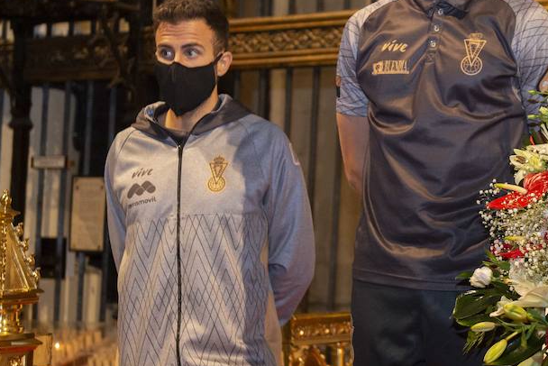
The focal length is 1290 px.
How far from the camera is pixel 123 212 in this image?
341 centimetres

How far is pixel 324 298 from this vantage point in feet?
27.6

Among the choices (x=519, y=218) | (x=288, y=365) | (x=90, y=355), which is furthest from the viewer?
(x=90, y=355)

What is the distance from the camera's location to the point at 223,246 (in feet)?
10.2

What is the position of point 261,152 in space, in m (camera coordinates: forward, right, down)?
(3.24, -0.03, -0.08)

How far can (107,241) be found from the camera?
5979 mm

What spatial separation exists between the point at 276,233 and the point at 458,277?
97 cm

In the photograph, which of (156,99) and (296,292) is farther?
(156,99)

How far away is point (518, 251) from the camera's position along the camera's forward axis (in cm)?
219

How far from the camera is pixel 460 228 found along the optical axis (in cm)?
250

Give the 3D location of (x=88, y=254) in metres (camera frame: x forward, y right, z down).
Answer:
(6.29, -0.87, 0.34)

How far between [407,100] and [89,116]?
12.9ft

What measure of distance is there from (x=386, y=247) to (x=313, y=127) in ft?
9.24

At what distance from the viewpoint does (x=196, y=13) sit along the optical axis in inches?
131

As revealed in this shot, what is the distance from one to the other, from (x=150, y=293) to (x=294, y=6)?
7.74 feet

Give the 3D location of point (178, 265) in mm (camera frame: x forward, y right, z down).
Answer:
(3112, -222, 194)

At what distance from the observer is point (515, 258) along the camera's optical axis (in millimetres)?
2170

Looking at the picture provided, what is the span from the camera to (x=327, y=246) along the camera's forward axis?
8022mm

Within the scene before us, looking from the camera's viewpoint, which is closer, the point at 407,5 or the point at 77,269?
the point at 407,5

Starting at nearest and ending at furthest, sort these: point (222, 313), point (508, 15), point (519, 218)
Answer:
point (519, 218) → point (508, 15) → point (222, 313)

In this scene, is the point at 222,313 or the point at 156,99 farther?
the point at 156,99

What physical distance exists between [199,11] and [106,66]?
276 centimetres

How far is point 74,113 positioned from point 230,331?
3980 millimetres
